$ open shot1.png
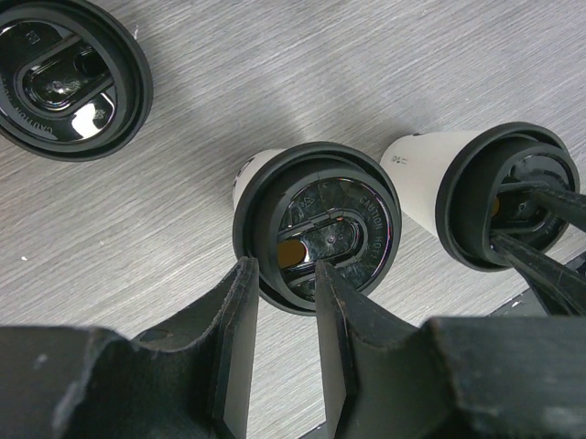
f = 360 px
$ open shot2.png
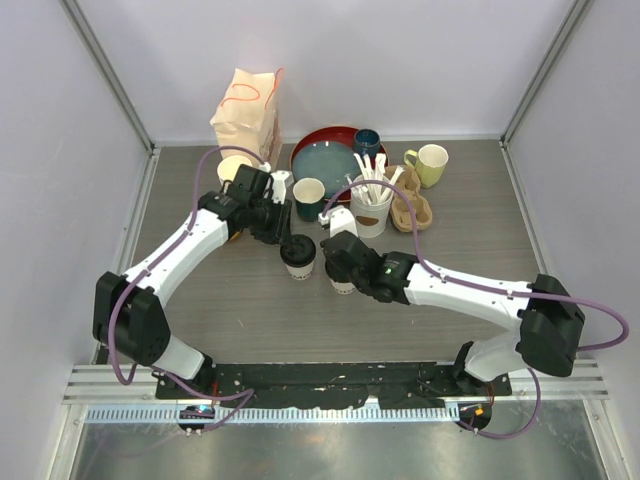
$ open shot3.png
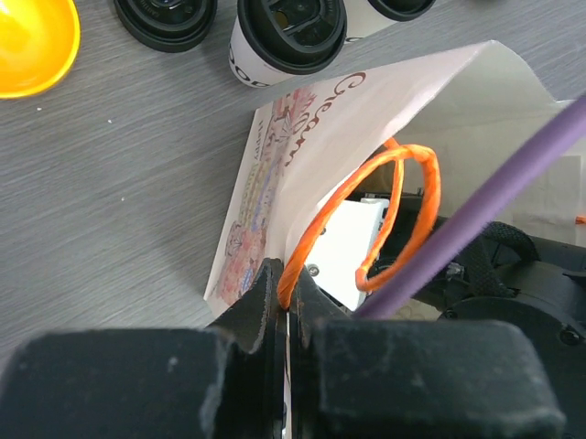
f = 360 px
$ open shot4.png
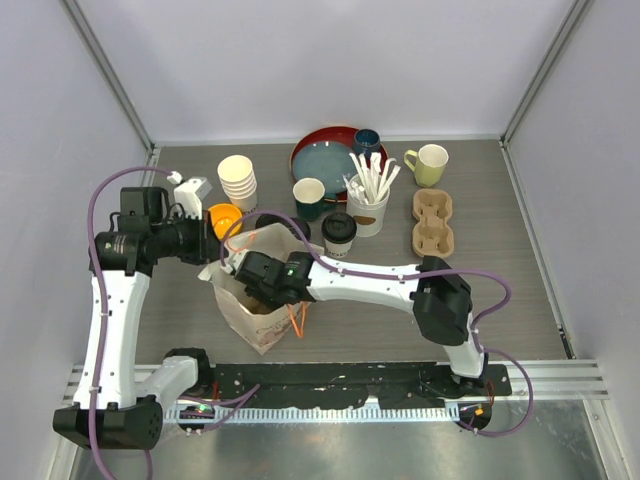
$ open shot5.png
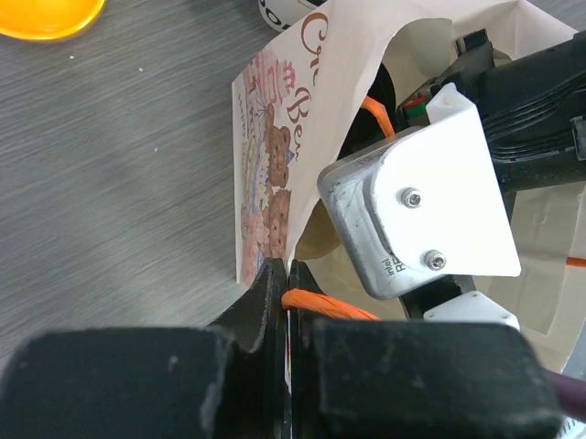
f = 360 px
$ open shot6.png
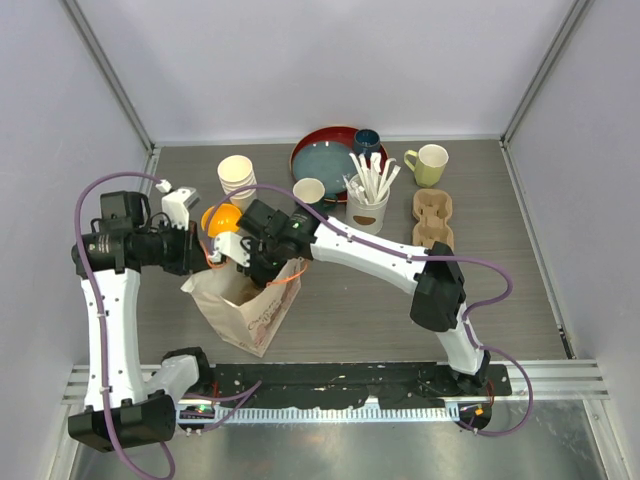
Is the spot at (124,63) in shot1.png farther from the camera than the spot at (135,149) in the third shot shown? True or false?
false
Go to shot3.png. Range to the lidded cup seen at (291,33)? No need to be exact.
approximately 0.26 metres
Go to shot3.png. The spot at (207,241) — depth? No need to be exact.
approximately 0.38 metres
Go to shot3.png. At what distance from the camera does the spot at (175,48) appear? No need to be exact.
approximately 0.33 metres
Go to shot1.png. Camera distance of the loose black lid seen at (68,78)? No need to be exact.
approximately 0.19 metres
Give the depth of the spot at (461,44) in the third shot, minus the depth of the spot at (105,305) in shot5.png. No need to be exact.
0.13 metres
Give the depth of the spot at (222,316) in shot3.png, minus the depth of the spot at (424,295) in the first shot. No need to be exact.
-0.27 metres
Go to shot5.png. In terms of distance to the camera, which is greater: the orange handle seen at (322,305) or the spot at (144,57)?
the spot at (144,57)
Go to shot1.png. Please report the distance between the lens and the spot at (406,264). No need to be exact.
approximately 0.34 metres
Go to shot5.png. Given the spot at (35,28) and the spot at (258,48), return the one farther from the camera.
the spot at (258,48)
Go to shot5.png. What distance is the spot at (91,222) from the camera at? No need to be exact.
approximately 0.34 metres
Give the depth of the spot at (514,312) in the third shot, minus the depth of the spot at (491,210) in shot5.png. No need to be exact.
0.03 metres
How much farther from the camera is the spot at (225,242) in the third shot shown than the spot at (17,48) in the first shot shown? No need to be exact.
0.19 metres
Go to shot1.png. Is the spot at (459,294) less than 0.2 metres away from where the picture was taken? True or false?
false
